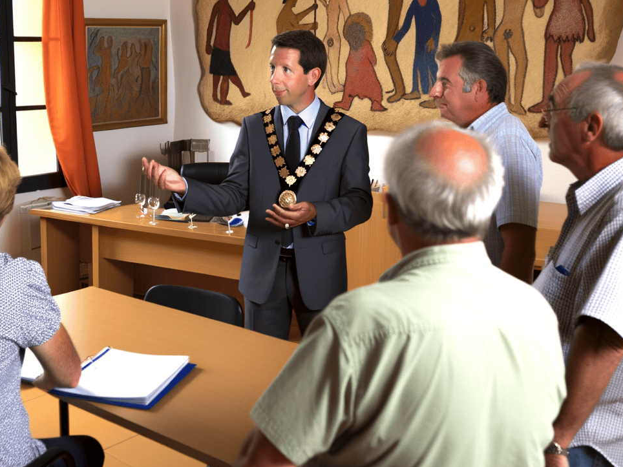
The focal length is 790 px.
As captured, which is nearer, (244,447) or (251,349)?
(244,447)

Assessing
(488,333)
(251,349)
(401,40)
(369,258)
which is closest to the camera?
(488,333)

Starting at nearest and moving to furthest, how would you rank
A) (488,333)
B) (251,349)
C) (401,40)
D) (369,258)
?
(488,333) < (251,349) < (369,258) < (401,40)

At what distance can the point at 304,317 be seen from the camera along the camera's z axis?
2974mm

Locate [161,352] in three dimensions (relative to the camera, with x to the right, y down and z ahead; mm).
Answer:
(-444, 354, 2293)

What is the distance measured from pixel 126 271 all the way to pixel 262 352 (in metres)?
3.14

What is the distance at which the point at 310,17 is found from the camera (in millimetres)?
5346

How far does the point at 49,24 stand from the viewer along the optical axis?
5086mm

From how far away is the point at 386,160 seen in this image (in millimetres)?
1332

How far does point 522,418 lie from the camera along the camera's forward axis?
4.11 feet

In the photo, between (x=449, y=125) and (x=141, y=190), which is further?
(x=141, y=190)

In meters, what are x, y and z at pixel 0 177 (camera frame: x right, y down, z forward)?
(-0.72, -0.13, 1.76)

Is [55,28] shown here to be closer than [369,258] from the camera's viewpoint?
No

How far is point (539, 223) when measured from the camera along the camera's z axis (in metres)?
4.11

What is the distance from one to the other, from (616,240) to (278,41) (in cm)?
163

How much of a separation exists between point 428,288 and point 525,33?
12.2 ft

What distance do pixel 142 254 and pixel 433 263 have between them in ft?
12.4

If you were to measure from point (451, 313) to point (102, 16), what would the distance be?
4947 millimetres

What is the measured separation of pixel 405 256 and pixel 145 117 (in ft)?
16.3

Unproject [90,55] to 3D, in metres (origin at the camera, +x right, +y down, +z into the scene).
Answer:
(-1.54, -1.25, 5.41)

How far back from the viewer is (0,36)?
16.5 ft

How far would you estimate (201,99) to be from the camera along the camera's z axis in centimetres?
599

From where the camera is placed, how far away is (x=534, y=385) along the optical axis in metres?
1.26
